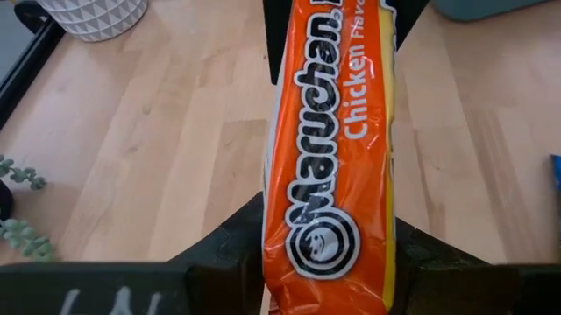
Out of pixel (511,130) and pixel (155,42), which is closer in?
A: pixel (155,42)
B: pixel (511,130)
B
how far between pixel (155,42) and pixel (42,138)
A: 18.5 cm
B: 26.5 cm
A
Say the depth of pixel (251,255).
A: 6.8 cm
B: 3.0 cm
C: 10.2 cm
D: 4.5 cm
A
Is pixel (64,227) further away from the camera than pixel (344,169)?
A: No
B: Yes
B
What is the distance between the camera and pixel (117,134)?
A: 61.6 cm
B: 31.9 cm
B
